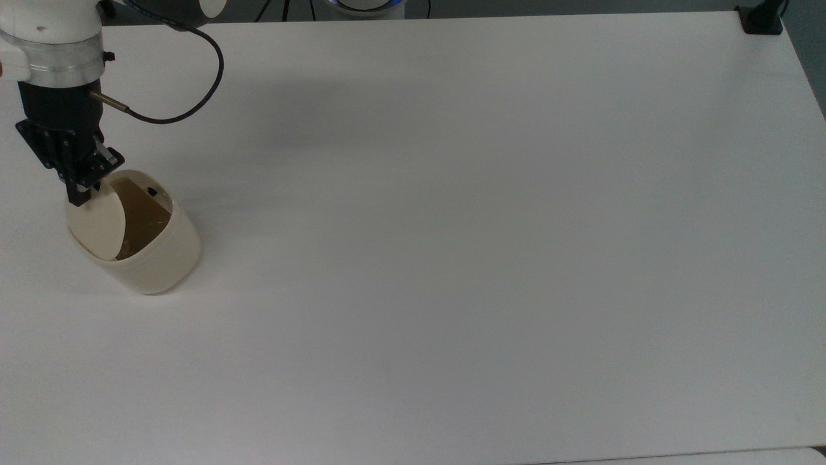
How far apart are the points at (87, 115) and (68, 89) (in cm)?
3.2
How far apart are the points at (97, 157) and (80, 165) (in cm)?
3.5
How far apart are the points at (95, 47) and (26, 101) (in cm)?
9.3
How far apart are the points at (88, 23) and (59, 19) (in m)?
0.03
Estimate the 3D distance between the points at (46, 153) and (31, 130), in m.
0.03
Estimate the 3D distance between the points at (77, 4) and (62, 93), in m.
0.10
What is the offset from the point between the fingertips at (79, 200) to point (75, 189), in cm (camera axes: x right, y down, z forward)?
1.0, -1.2, -2.3
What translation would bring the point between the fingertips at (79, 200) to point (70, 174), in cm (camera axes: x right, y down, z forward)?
1.6, -2.8, -4.5
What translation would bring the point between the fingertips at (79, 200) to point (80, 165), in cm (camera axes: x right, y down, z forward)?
3.0, -3.8, -4.8
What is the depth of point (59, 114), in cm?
58.4
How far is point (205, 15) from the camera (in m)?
0.58
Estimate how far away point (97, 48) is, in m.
0.57
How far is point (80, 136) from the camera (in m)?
0.62
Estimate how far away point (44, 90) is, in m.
0.57
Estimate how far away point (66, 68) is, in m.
0.55
